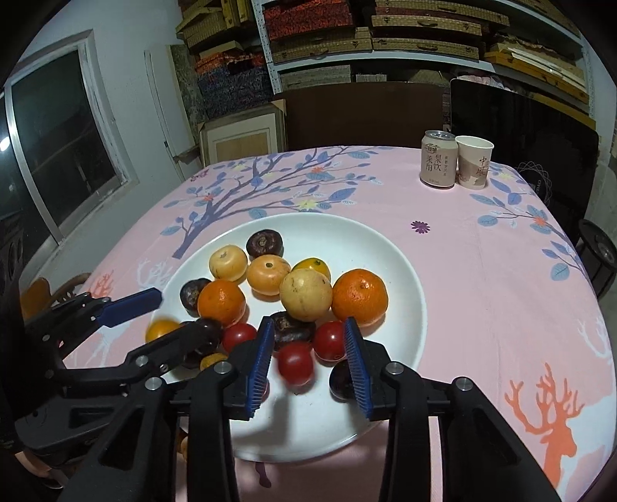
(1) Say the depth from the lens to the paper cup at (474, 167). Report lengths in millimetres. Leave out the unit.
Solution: 298
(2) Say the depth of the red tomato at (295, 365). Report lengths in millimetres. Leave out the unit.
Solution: 143
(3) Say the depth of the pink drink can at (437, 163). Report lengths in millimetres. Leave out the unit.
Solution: 316
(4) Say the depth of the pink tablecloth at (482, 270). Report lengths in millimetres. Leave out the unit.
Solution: 212
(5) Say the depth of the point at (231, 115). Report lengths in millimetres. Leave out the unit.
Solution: 1199
